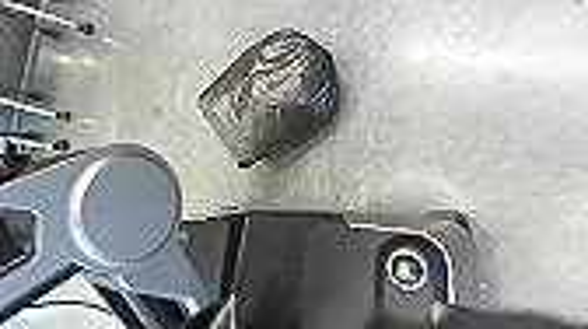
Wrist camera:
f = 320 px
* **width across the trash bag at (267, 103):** 32.7 cm
